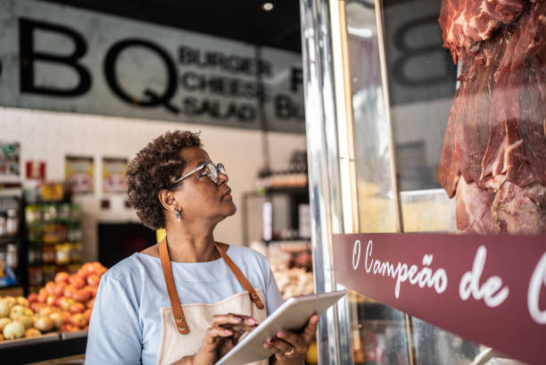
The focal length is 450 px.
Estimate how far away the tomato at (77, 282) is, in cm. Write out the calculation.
Edges: (70, 276), (83, 287)
True size ≈ 11.6 cm
Apparent size = √((83 − 70)² + (287 − 276)²) = 17 px
Depth = focal length × true size ÷ apparent size = 450 × 11.6 ÷ 17 = 307.1 cm
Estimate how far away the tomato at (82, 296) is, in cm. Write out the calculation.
Edges: (72, 295), (93, 295)
True size ≈ 14.6 cm
Apparent size = 93 − 72 = 21 px
Depth = focal length × true size ÷ apparent size = 450 × 14.6 ÷ 21 = 312.9 cm
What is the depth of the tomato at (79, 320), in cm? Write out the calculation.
Edges: (69, 320), (88, 320)
True size ≈ 12.1 cm
Apparent size = 88 − 69 = 19 px
Depth = focal length × true size ÷ apparent size = 450 × 12.1 ÷ 19 = 286.6 cm
